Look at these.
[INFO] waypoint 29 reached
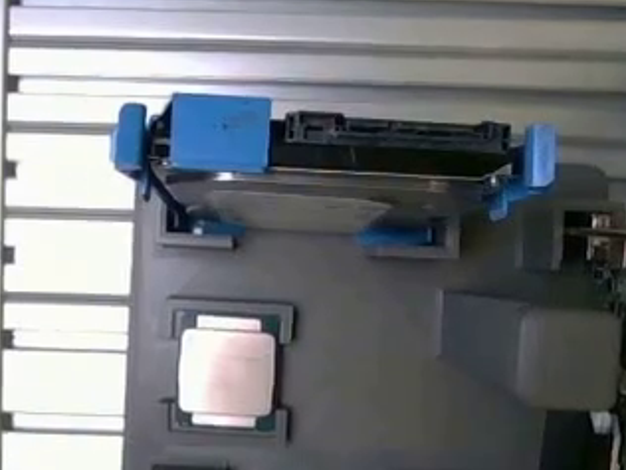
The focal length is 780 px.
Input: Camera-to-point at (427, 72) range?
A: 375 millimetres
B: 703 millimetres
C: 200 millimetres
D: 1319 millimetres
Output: A
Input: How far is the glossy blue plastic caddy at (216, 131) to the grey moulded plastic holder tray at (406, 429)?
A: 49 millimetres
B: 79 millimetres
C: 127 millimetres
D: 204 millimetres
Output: D
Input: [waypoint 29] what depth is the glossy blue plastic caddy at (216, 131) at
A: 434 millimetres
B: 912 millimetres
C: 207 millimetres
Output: C
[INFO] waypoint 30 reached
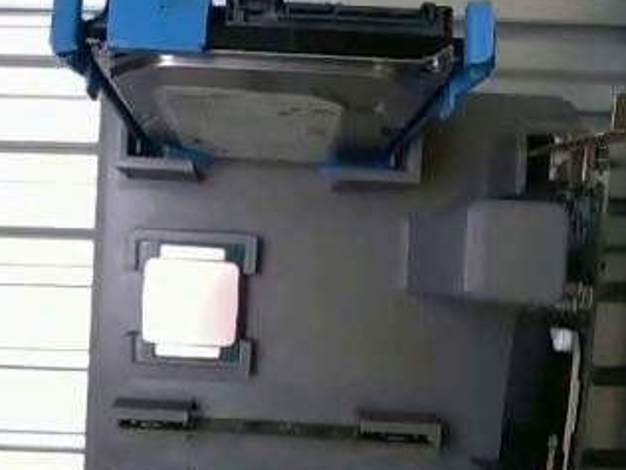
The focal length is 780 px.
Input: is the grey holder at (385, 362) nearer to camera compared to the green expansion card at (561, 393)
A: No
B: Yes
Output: A
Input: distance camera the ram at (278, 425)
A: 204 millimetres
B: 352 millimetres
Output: B
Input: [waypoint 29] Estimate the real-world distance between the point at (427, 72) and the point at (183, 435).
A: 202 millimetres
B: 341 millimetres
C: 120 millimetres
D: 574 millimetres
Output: A
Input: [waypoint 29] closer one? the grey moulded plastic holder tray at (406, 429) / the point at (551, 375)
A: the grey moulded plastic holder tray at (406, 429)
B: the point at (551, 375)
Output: B
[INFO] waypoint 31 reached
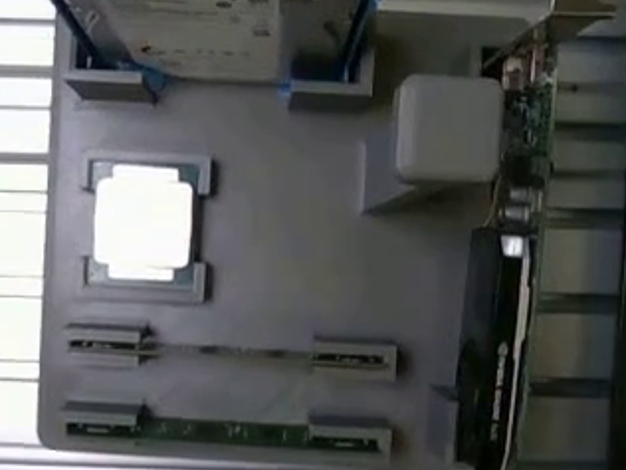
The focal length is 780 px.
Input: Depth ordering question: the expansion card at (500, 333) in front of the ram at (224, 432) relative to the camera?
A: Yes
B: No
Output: A
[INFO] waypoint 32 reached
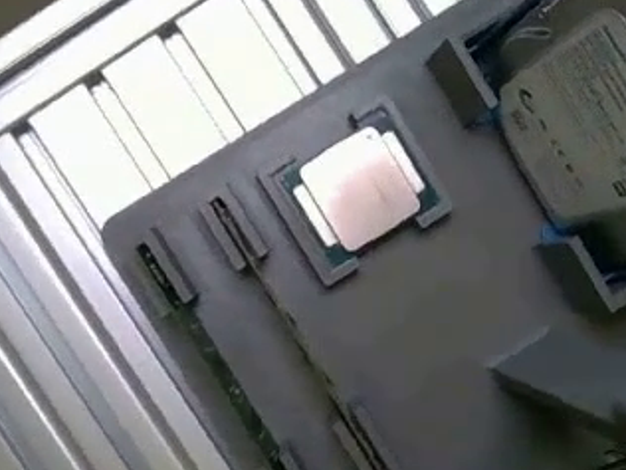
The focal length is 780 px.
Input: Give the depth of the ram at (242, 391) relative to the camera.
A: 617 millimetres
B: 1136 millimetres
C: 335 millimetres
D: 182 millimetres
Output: C
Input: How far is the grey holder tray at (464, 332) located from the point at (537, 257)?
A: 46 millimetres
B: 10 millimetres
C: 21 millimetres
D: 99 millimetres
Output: A
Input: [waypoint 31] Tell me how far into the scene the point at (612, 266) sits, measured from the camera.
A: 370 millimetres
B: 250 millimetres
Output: A
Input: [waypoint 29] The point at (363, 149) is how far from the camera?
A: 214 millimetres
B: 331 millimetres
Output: A
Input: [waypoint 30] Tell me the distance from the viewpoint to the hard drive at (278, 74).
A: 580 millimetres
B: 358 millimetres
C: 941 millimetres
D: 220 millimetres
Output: D
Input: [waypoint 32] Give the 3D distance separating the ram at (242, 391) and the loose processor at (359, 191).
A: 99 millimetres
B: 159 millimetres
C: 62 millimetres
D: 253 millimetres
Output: A
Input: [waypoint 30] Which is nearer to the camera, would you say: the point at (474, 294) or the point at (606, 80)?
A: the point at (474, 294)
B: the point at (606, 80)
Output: A
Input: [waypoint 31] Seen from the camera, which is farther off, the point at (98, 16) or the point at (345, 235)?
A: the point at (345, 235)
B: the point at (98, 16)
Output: A
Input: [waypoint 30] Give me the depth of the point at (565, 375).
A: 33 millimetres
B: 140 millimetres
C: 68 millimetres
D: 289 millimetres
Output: D
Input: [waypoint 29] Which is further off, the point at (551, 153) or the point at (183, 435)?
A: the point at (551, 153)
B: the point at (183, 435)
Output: B
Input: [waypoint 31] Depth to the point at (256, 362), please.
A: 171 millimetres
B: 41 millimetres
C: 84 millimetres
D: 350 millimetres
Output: D
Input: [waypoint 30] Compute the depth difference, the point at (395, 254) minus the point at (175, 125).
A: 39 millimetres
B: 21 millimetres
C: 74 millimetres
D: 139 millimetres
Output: C
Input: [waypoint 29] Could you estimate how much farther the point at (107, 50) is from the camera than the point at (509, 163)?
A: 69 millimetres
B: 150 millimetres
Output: B
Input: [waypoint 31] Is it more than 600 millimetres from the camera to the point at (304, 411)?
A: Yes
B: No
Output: B
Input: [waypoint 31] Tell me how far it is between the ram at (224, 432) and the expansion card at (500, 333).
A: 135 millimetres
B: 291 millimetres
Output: A
